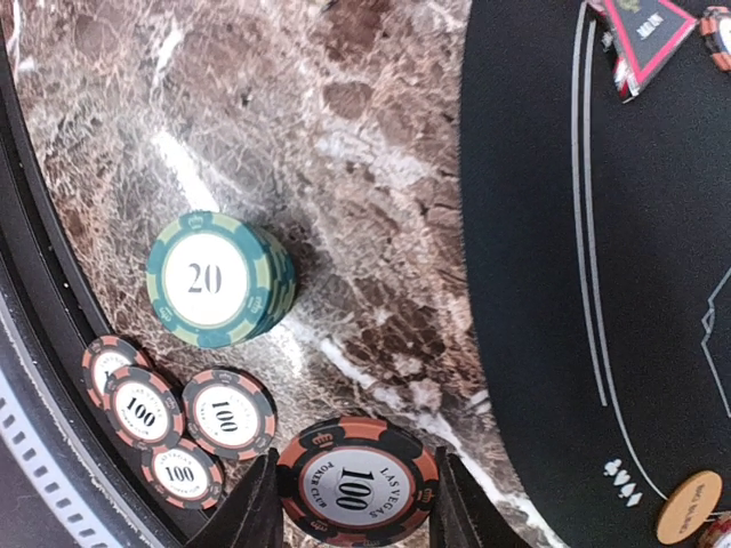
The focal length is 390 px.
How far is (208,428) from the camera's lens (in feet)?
0.457

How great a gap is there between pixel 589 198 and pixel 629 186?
0.81 inches

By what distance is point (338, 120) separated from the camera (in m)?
0.128

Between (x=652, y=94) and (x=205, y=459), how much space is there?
0.786 feet

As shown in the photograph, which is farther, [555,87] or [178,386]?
[178,386]

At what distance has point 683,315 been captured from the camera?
0.127 meters

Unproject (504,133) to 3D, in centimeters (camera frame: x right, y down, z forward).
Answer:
(5.2, -4.9, 12.4)

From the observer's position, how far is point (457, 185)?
0.422 feet

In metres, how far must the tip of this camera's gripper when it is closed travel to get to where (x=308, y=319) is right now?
0.058

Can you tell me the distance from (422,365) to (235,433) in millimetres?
76

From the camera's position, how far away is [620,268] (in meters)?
0.126

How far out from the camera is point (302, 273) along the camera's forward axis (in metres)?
0.134

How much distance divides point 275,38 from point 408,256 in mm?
95

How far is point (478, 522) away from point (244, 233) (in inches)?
3.50

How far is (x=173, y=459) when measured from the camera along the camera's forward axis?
14.1 centimetres

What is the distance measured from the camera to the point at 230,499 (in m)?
0.067

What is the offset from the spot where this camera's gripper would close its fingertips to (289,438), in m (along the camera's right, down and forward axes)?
(-0.026, 0.012, 0.048)

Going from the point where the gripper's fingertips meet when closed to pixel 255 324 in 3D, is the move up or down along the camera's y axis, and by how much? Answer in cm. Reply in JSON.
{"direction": "up", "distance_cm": 3.8}

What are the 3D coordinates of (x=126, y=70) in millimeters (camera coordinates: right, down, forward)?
(-96, -85, 129)

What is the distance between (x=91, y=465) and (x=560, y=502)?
22.1 cm

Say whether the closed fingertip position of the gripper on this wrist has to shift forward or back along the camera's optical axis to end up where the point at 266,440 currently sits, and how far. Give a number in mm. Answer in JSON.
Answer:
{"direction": "forward", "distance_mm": 45}

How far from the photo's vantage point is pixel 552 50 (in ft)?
0.391

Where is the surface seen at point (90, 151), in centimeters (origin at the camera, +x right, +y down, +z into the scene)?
(-11.1, -5.2, 13.3)
